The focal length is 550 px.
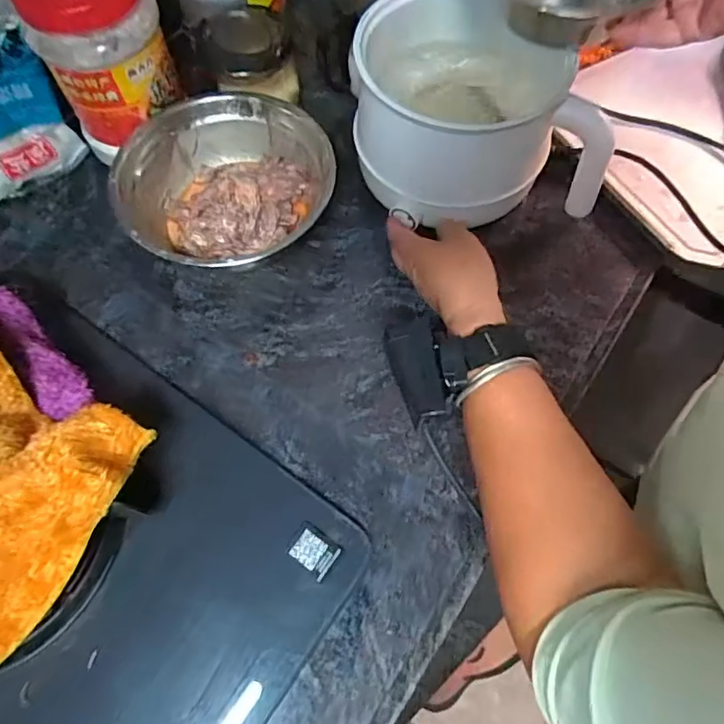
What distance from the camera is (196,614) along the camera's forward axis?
0.37 m

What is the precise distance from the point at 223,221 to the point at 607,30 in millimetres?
323

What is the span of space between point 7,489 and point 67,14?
0.33 m

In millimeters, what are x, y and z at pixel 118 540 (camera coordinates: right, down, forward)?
(-175, 128, 394)

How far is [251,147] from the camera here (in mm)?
518

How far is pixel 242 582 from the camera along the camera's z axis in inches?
15.02

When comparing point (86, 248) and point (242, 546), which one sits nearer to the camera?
point (242, 546)

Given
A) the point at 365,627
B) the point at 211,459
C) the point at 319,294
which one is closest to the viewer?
the point at 365,627

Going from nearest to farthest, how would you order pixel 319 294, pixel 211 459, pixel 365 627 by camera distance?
pixel 365 627, pixel 211 459, pixel 319 294

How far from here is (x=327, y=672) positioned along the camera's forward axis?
1.183ft

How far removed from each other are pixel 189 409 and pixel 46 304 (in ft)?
0.53

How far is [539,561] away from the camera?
270 millimetres

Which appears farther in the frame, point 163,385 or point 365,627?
point 163,385

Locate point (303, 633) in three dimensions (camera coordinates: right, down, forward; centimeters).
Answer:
(-3.9, 18.3, 36.8)

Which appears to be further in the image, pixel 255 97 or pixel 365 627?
pixel 255 97

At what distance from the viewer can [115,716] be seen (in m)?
0.34

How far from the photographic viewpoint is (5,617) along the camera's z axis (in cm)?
32.2

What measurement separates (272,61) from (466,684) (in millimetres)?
1059

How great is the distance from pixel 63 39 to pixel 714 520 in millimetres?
502

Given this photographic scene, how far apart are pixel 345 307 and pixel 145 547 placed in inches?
9.64

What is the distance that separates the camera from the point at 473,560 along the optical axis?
38.8 centimetres

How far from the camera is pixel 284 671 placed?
357 mm

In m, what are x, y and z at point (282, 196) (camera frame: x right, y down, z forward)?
(-0.071, -0.148, 0.489)
